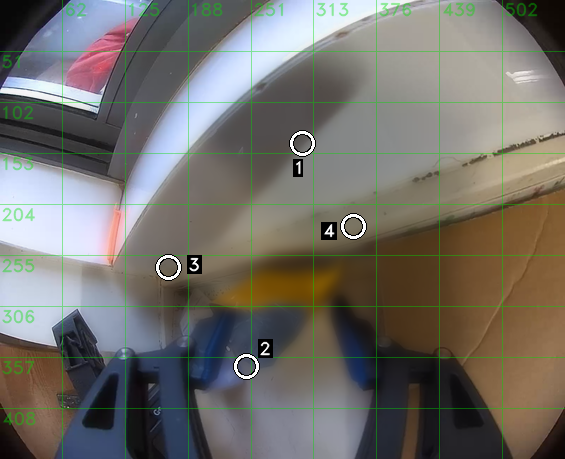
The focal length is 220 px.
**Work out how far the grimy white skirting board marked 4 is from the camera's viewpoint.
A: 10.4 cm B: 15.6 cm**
A

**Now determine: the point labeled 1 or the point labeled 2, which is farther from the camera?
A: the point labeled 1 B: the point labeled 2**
B

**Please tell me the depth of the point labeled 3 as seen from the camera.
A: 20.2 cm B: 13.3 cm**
A

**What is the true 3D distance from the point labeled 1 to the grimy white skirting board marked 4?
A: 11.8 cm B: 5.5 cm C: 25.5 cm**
B

